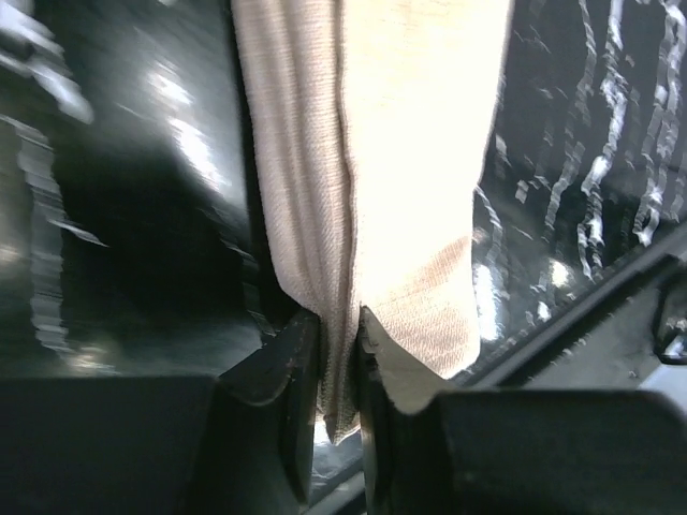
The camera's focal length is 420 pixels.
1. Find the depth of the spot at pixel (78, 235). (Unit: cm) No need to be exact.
11
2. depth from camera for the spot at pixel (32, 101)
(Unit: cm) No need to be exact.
9
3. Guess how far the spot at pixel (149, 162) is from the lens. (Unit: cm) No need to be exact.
11
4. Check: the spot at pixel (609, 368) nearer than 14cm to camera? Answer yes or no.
no
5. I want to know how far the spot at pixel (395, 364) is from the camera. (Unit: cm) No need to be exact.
9
